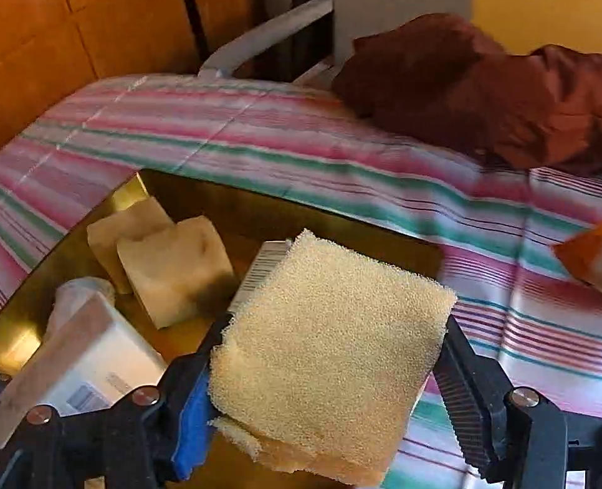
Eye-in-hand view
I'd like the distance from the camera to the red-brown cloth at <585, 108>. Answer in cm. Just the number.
23.5
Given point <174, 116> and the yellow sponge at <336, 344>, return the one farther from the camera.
point <174, 116>
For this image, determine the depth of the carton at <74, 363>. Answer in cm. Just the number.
13.0
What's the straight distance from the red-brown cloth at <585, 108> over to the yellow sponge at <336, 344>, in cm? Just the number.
29.5
